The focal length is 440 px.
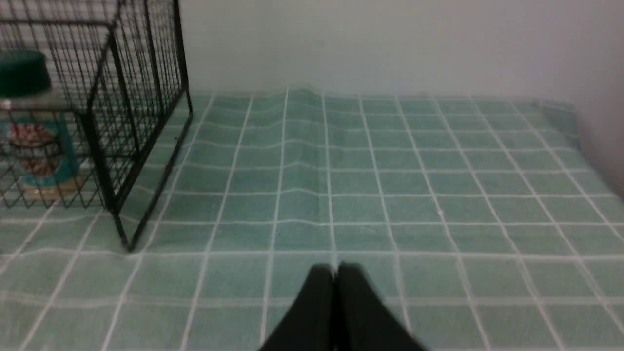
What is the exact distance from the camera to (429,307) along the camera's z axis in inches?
12.08

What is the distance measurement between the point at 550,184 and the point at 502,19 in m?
0.209

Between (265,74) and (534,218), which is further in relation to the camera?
(265,74)

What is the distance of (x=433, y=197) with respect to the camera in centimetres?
40.9

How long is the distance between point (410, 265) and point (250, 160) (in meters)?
0.196

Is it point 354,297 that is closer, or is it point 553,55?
point 354,297

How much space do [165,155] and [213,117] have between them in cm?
9.1

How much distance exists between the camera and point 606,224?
1.281 ft

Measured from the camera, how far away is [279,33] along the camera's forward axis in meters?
0.527

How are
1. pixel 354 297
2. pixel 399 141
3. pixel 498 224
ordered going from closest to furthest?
pixel 354 297, pixel 498 224, pixel 399 141

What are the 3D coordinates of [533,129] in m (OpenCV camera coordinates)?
(0.251, -0.064, 0.527)

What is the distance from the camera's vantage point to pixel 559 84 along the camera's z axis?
1.863 ft

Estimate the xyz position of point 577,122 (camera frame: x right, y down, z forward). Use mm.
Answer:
(344, -82, 597)

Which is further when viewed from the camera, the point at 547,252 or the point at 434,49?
the point at 434,49

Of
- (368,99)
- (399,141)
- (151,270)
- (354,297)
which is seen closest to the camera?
(354,297)

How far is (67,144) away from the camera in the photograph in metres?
0.330

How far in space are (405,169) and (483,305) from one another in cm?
17.0

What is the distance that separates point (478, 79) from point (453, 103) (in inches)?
1.65

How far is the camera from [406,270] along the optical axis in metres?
0.333

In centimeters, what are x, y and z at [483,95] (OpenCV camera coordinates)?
(21.2, -11.4, 57.8)

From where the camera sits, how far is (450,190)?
16.51 inches

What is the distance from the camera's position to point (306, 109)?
1.745 ft

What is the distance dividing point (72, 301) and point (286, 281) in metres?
0.143
